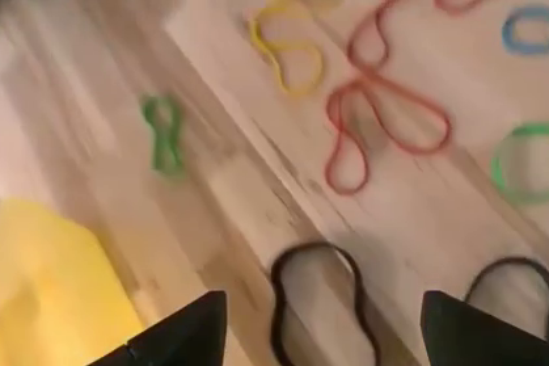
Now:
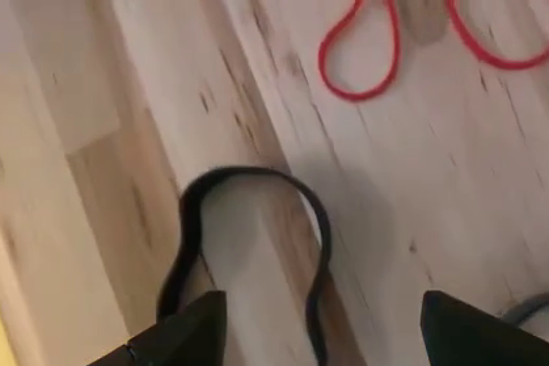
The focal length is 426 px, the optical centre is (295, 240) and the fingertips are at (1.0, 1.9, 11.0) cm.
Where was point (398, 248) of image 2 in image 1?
[399, 266]
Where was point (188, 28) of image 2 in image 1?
[252, 184]
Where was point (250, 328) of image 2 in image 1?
[328, 339]
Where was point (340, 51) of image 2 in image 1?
[335, 171]
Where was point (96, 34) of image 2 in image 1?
[202, 201]
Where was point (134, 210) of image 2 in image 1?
[244, 293]
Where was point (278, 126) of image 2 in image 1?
[314, 221]
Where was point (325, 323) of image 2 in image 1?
[371, 322]
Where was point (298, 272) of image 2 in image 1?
[346, 296]
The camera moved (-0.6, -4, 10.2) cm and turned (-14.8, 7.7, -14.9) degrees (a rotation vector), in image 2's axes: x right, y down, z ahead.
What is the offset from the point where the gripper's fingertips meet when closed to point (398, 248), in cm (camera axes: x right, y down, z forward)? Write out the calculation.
Same point in image 1: (399, 266)
Lens distortion: small
Without the rotation = (399, 266) rotated by (14.8, -7.7, 14.9) degrees = (345, 175)
Shift in y = 175 − 248 = -73 px
Pixels from centre = 175 − 240 = -65 px
Depth = (focal length × move down − pixels from centre × move ahead) / shift = (426 × (-4) − (-65) × 10.2) / (-73) = (-1704 − (-663)) / (-73) = -1041 / (-73) = 14.3 cm
Right of the camera = (x − centre x) × depth / focal length = (398 − 295) × 14.3 / 426 = 3.5 cm
Down from the camera = (y − centre y) × depth / focal length = (248 − 240) × 14.3 / 426 = 0.3 cm
From the fingertips = (right, down, depth) − fingertips = (3.5, 0.3, 14.3) − (1.0, 1.9, 11.0) = (2.5, -1.6, 3.3) cm
Between the fingers? no
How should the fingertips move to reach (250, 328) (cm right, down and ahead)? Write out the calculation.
Same point in image 1: (328, 339)
Lens distortion: small
Without the rotation = (328, 339) rotated by (14.8, -7.7, 14.9) degrees = (259, 226)
Shift in y = 226 − 328 = -102 px
Pixels from centre = 226 − 240 = -14 px
Depth = (focal length × move down − pixels from centre × move ahead) / shift = (426 × (-4) − (-14) × 10.2) / (-102) = (-1704 − (-142.8)) / (-102) = -1561.2 / (-102) = 15.3 cm
Right of the camera = (x − centre x) × depth / focal length = (250 − 295) × 15.3 / 426 = -1.6 cm
Down from the camera = (y − centre y) × depth / focal length = (328 − 240) × 15.3 / 426 = 3.2 cm
From the fingertips = (right, down, depth) − fingertips = (-1.6, 3.2, 15.3) − (1.0, 1.9, 11.0) = (-2.6, 1.3, 4.3) cm
Between the fingers? no
